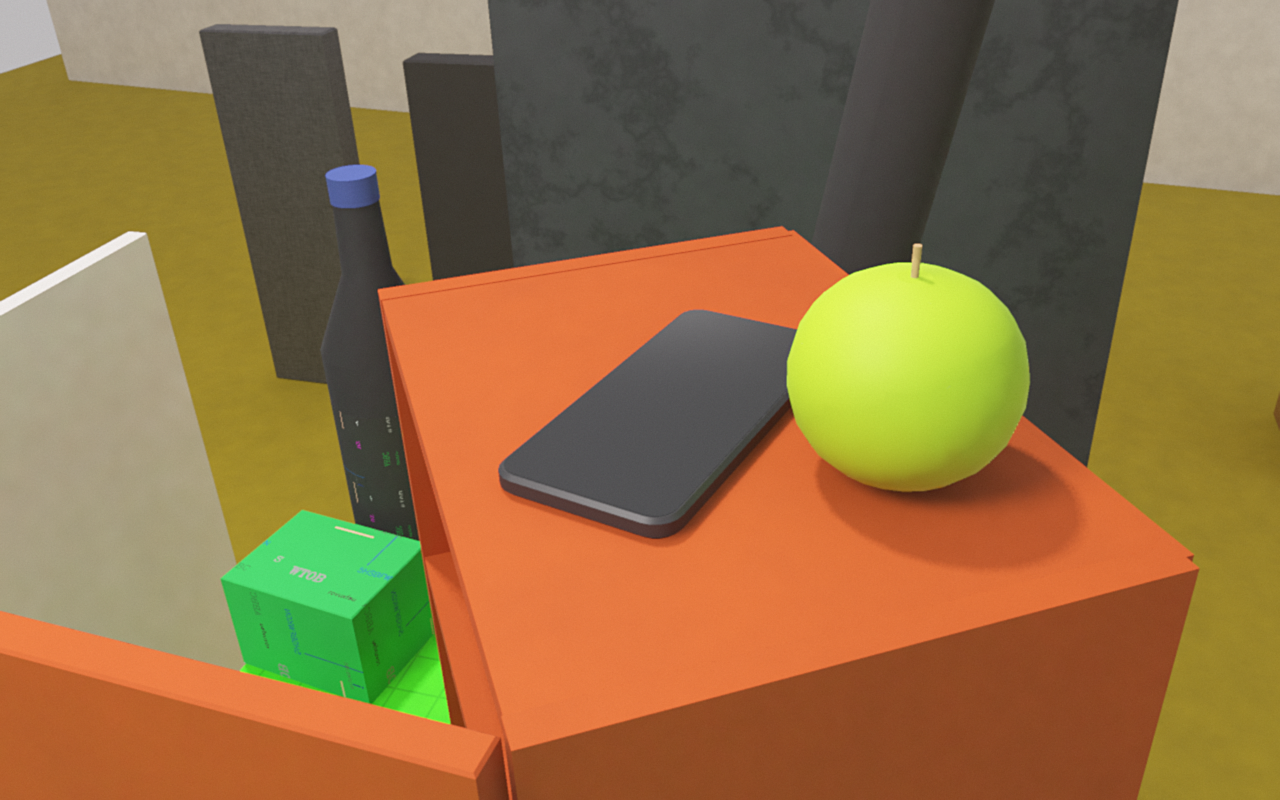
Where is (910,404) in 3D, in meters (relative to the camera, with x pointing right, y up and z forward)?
(0.078, -0.001, 0.322)

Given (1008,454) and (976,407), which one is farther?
(1008,454)

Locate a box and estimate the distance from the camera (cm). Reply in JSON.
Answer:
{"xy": [331, 605], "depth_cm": 68.0}

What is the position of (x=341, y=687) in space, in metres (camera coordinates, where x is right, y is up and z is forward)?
(-0.189, -0.182, 0.709)

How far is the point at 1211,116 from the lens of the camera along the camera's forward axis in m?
3.477

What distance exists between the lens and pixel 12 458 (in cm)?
94.3

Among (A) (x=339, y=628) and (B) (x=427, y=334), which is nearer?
(B) (x=427, y=334)

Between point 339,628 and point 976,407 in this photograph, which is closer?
point 976,407

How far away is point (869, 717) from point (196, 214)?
379.0 cm

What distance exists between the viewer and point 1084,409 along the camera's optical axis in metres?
1.036

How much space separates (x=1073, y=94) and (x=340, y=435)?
635 mm

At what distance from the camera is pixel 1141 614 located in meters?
0.325

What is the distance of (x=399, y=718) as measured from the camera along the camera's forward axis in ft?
0.931

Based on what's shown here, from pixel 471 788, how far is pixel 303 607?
1.470ft

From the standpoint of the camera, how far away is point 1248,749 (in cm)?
160.1

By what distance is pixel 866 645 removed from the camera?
30.0 cm

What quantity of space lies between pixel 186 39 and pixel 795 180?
15.635 ft

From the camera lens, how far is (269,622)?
70.8 cm
